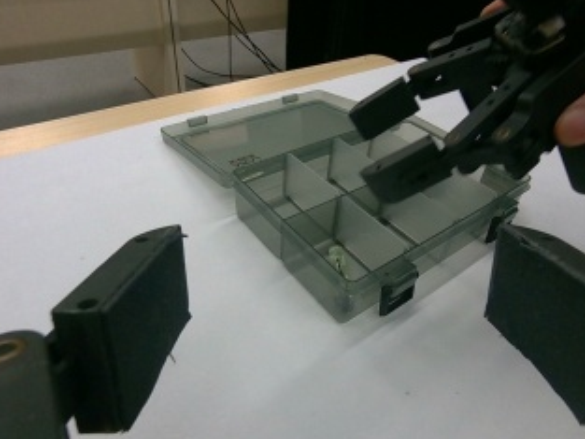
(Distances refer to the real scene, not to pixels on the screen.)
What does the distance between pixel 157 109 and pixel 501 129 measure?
42.5 centimetres

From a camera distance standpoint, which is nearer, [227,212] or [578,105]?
[578,105]

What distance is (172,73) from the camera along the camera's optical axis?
1.741 metres

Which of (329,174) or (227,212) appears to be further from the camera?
(329,174)

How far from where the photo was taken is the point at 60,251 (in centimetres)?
28.1

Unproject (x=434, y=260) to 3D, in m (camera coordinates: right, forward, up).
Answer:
(0.099, 0.280, -0.029)

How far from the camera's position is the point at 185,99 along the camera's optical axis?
20.52 inches

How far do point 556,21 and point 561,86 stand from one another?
0.029 metres

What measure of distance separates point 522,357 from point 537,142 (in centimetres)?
13.4

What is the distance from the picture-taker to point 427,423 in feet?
0.669

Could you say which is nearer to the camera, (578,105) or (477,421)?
(578,105)

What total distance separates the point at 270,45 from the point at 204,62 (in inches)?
16.10

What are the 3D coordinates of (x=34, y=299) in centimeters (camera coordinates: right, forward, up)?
(-15.5, 24.9, -4.9)

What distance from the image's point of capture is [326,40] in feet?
4.699

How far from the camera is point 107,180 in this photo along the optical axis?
34.6 centimetres

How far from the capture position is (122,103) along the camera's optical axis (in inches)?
76.46

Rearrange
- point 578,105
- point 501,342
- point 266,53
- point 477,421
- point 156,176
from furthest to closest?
1. point 266,53
2. point 156,176
3. point 501,342
4. point 477,421
5. point 578,105

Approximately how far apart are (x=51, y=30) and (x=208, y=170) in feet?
4.781

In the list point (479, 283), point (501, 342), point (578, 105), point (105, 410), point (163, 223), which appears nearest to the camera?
point (105, 410)

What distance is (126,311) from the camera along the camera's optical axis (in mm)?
71

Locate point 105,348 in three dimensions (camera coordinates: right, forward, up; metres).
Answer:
(-0.030, 0.066, -0.021)

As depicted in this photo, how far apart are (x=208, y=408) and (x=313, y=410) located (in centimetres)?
5.3

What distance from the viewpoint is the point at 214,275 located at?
273mm
